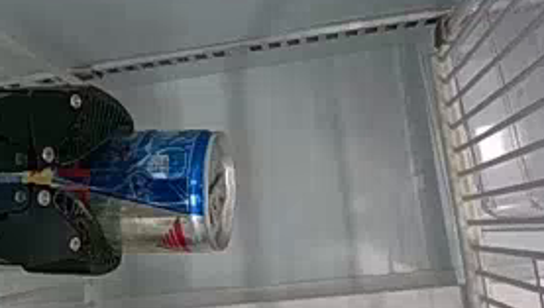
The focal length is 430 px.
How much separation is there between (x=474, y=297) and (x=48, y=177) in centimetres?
27.1

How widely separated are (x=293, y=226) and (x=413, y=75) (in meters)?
0.15

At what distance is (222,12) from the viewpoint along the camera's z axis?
0.27 m

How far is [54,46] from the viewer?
0.29 meters

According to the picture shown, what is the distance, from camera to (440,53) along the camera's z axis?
12.19 inches

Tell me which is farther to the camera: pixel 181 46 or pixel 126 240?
pixel 181 46

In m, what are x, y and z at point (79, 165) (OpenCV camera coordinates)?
(-0.068, 0.004, 0.149)

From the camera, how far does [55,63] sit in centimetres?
31.1

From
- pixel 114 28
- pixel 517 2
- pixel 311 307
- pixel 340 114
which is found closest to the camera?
pixel 517 2

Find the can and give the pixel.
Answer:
(169, 177)

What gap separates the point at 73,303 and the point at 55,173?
204mm

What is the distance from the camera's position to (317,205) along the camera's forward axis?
13.07 inches

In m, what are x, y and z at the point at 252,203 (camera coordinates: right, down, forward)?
(-0.016, 0.039, 0.338)

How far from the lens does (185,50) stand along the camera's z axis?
31.8 centimetres

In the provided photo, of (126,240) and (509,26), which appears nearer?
(126,240)

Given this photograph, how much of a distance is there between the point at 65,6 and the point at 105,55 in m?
0.07

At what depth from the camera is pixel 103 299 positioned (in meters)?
0.33

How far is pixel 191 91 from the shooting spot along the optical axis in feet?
1.15
